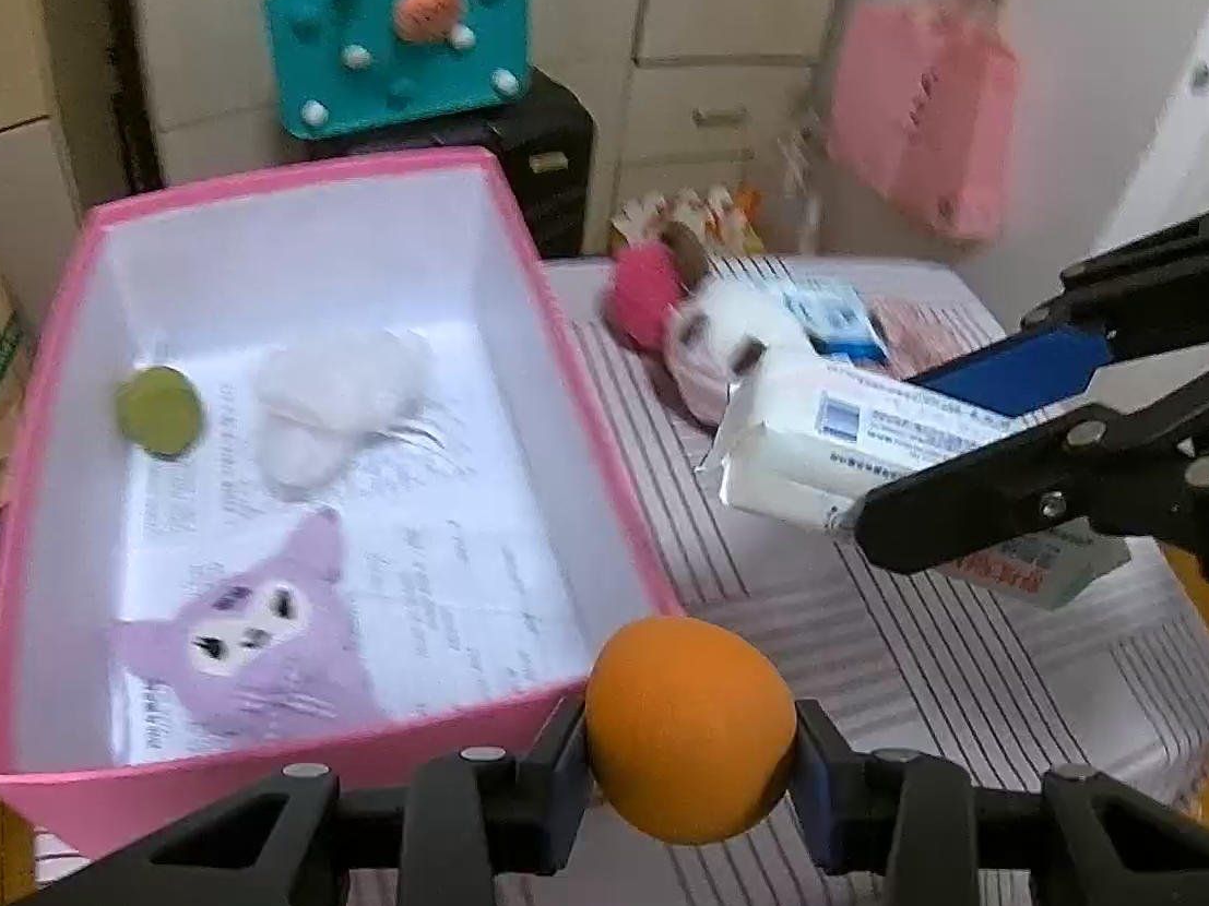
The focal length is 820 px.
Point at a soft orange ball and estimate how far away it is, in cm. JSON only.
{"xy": [687, 710], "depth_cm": 13.6}
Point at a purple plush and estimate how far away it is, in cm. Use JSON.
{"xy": [263, 660], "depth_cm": 26.2}
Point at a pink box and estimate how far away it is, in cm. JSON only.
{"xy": [209, 271], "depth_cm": 34.8}
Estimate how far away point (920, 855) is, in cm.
8.1
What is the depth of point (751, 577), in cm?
37.4
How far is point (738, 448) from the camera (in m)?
0.16
